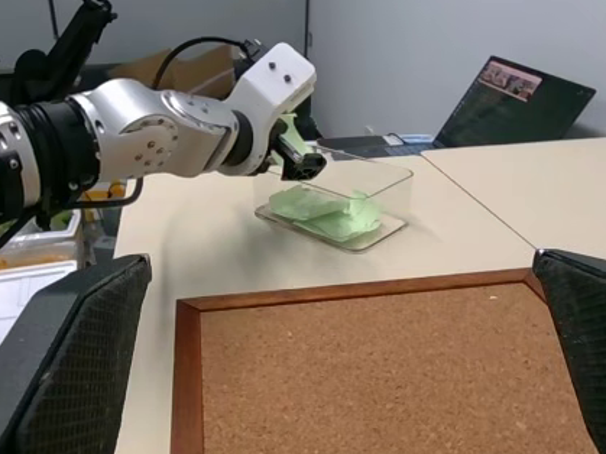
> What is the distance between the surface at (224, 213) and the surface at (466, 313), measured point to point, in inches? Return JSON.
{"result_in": 11.3}
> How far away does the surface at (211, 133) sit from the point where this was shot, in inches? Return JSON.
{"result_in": 16.6}
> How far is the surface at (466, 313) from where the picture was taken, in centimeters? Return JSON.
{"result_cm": 41.9}
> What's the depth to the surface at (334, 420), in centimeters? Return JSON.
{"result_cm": 32.2}
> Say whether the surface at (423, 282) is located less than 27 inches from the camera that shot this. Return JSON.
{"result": true}
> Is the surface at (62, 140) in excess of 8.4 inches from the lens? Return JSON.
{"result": true}
